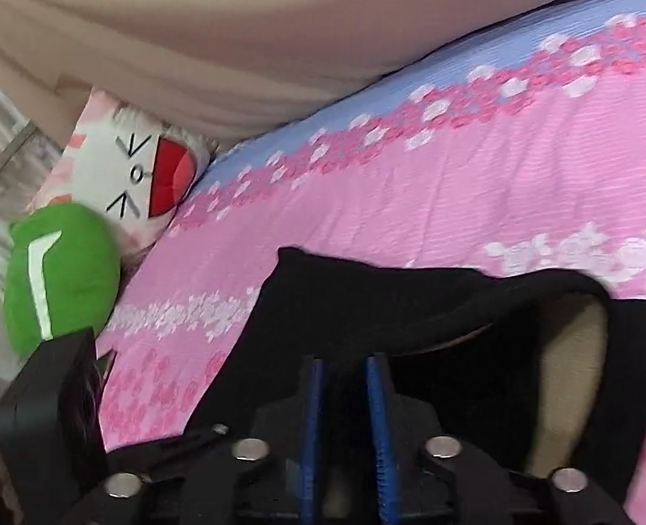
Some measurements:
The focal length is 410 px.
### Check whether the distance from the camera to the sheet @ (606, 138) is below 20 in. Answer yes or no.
yes

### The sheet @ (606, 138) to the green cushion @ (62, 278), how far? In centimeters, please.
92.3

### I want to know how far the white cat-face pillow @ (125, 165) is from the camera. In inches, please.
33.0

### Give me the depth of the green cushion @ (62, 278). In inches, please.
29.3

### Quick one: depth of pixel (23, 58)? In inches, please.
28.2

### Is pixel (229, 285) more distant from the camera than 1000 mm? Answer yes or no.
no

